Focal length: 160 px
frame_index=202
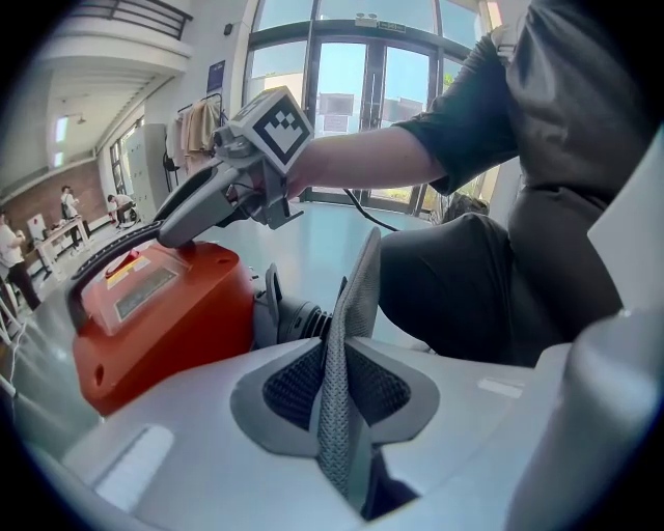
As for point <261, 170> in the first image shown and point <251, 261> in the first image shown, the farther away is point <251, 261> in the first image shown.
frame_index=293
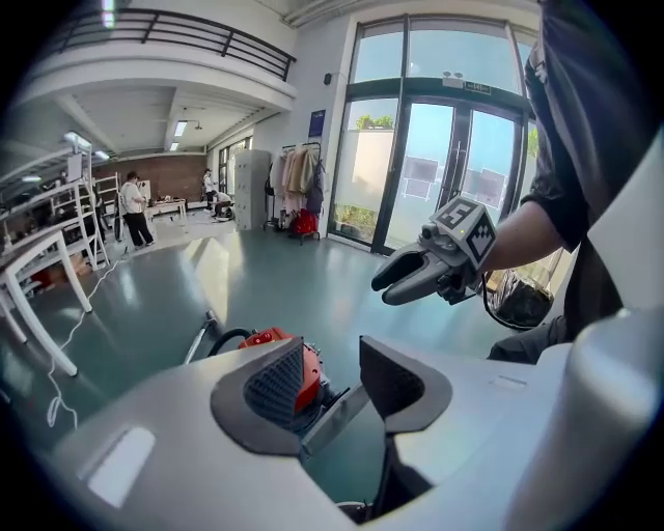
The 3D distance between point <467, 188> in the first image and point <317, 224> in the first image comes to 232.8 centimetres.
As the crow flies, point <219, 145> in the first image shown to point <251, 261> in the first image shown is 87.1 centimetres.
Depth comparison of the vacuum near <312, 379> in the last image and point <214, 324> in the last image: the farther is point <214, 324> in the last image.
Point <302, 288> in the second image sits 141.8 centimetres from the camera.
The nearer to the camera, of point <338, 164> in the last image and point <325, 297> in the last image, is point <325, 297> in the last image.
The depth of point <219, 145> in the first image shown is 12.7 centimetres.
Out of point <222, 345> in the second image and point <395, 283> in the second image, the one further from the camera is point <222, 345> in the second image.
